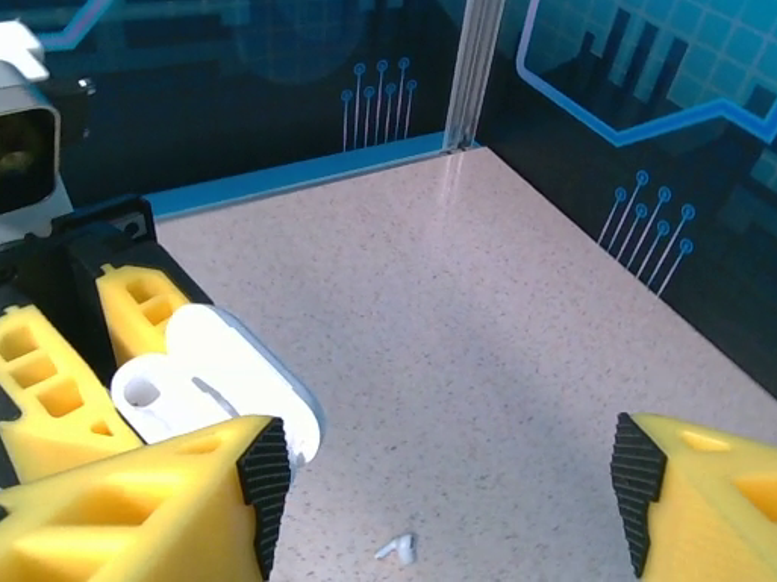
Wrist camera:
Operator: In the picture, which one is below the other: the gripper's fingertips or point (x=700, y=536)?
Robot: Point (x=700, y=536)
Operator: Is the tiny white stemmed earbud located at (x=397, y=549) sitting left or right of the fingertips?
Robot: Left
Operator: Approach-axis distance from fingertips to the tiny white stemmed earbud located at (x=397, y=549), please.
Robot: 0.243 meters
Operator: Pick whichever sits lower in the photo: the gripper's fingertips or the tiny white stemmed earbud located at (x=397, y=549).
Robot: The tiny white stemmed earbud located at (x=397, y=549)
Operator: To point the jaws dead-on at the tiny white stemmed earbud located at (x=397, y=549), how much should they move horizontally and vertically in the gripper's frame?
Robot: Left: 0.038 meters, then down: 0.375 meters
